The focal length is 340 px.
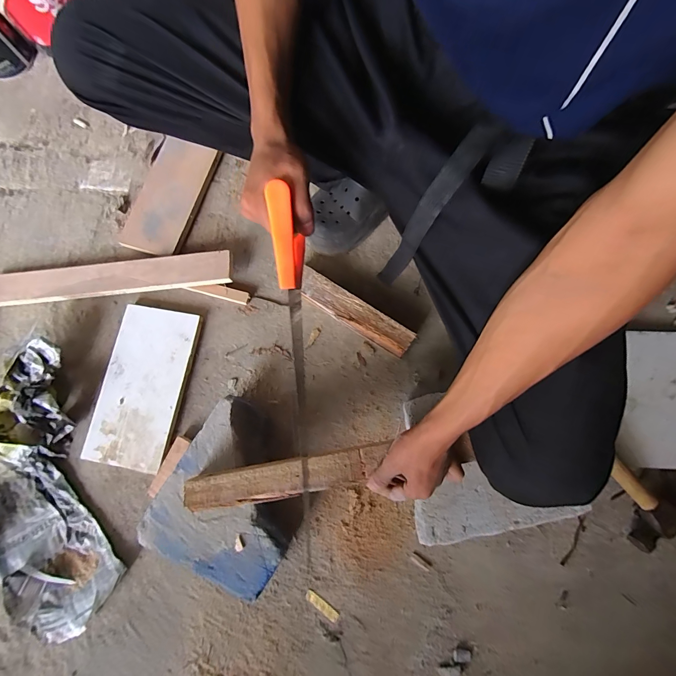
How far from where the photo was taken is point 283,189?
0.31 m

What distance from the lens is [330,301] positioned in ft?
1.87

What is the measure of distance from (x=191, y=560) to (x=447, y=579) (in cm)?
38.3

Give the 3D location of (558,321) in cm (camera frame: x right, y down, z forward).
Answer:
(17.1, -1.3, 25.9)

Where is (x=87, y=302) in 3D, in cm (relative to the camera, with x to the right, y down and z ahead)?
(-46.7, -6.6, 62.5)

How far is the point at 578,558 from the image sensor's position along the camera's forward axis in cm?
51.8

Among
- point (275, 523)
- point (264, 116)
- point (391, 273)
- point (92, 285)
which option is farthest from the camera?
point (92, 285)

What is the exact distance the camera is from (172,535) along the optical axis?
1.552 feet

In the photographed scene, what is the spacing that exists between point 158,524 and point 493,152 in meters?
0.61

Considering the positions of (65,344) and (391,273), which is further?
(65,344)

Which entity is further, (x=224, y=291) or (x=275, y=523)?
(x=224, y=291)

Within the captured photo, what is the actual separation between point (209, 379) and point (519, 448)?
1.598 feet

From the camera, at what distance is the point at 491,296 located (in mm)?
335

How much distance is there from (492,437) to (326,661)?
1.461ft

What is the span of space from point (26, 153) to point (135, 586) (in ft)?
2.84

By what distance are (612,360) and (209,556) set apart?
0.54m

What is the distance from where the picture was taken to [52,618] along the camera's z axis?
1.665 feet

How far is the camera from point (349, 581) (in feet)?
1.71

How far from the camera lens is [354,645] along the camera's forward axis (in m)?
0.51

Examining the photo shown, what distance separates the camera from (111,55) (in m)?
0.36

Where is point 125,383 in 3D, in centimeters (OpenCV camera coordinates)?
(-36.5, 7.8, 57.7)

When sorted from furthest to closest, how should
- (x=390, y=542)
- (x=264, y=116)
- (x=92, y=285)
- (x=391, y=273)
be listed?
1. (x=92, y=285)
2. (x=390, y=542)
3. (x=391, y=273)
4. (x=264, y=116)

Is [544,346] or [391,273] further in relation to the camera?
[391,273]
